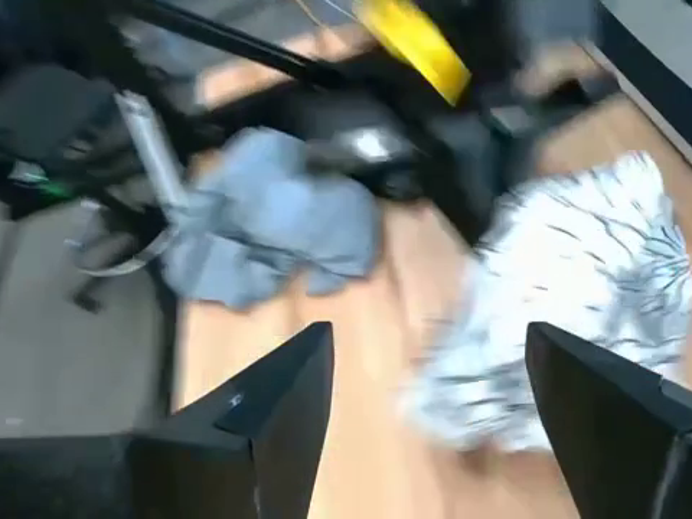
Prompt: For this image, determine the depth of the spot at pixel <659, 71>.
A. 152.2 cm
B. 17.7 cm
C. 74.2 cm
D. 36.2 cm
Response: D

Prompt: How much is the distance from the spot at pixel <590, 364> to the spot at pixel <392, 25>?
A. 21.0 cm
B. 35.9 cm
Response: A

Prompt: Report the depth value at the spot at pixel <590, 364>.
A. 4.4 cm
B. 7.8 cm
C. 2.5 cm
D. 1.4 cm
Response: B

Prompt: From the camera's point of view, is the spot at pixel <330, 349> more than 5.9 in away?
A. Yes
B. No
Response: B

